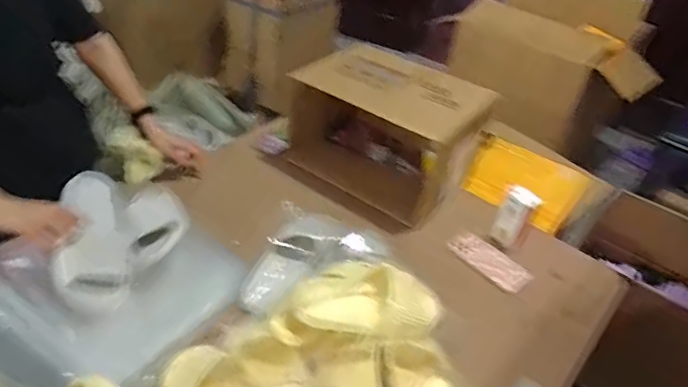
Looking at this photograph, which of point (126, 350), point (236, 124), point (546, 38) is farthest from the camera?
point (546, 38)

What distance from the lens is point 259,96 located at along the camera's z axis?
2.235 m

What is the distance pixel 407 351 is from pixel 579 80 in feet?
5.321

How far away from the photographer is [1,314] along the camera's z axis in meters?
0.803

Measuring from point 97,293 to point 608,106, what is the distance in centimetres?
226.5

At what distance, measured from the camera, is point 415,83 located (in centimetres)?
113.6

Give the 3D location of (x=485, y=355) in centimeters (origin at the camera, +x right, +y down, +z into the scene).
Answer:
(30.4, 34.8, 104.6)

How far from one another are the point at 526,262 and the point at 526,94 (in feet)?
3.832

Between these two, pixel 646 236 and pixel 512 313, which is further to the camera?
pixel 646 236

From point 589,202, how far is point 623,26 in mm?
1047

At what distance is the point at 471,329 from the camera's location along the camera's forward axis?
107.5cm

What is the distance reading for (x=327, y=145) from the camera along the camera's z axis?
125.9 centimetres

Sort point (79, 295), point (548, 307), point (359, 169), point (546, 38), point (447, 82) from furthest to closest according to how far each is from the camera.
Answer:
point (546, 38) → point (359, 169) → point (447, 82) → point (548, 307) → point (79, 295)

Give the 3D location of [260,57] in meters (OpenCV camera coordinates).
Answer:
(-0.373, -0.609, 2.155)

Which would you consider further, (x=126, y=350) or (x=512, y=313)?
(x=512, y=313)

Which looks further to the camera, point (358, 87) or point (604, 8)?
point (604, 8)

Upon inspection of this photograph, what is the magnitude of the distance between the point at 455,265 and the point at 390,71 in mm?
474

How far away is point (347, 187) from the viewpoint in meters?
1.290

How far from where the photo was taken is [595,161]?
233.9 centimetres

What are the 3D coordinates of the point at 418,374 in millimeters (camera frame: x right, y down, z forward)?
(107, 263, 704)

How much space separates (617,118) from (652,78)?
1.412 ft

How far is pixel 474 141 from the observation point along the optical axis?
43.60 inches

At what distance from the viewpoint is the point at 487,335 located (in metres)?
1.056
